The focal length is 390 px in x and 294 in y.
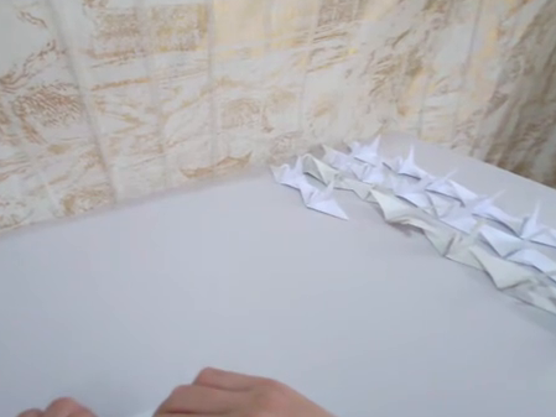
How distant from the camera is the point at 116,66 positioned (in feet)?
1.01

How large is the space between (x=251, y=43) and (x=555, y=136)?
34.79 inches

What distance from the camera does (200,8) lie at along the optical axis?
0.30m

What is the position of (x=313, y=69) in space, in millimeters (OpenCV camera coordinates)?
(46, -227, 454)

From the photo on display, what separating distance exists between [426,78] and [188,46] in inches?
17.47

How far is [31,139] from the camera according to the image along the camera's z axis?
0.33 m

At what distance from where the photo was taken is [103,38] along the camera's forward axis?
280mm

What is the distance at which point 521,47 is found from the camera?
2.094 feet

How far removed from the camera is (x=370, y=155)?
0.59m

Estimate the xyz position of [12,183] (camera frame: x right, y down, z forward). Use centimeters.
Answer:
(-26.6, -3.0, 36.7)

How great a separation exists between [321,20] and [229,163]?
0.27 metres

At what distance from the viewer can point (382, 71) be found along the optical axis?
1.783ft

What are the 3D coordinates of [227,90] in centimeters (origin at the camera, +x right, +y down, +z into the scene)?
(-5.4, -17.1, 40.4)

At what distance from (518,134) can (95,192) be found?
2.972ft

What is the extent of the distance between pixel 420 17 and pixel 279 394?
570 millimetres

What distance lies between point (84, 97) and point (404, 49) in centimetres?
45.9

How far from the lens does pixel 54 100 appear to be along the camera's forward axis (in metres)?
0.31

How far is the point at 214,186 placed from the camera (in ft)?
1.74
